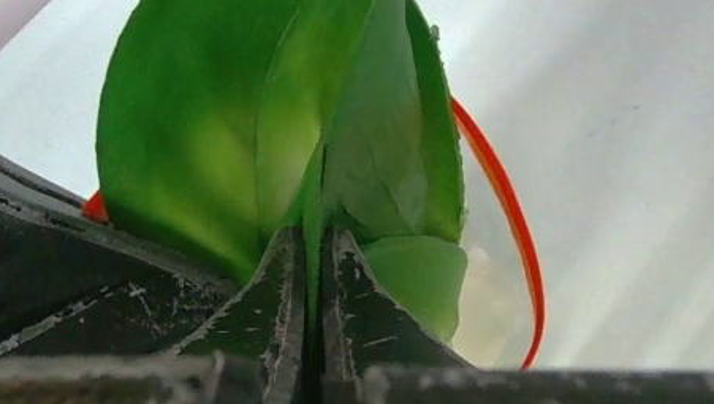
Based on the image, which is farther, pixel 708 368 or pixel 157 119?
pixel 708 368

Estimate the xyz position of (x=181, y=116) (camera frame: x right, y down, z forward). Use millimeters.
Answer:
(-38, -19, 146)

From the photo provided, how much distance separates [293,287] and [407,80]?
2.45 inches

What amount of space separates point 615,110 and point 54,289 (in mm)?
372

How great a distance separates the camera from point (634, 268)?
38.9cm

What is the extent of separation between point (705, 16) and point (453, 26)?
161 millimetres

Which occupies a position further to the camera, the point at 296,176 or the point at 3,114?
the point at 3,114

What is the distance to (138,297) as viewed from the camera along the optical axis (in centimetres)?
15.4

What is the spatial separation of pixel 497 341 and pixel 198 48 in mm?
295

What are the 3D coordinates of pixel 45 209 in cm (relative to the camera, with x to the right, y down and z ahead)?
(-6.6, 0.2, 14.0)

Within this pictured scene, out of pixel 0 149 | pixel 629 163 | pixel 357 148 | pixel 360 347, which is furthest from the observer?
pixel 0 149

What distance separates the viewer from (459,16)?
489 mm

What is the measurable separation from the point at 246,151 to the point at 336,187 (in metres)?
0.03

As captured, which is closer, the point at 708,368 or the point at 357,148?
the point at 357,148

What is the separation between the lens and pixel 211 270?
0.16m

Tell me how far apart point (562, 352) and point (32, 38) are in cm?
51.3

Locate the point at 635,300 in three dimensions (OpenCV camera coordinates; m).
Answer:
(0.151, 0.053, 0.382)

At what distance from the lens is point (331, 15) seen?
5.45 inches

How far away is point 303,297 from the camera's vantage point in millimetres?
104

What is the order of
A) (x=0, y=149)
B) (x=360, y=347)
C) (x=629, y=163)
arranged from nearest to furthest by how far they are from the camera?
1. (x=360, y=347)
2. (x=629, y=163)
3. (x=0, y=149)

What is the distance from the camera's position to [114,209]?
152 millimetres

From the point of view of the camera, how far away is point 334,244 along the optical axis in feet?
0.42

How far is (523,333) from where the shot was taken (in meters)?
0.39
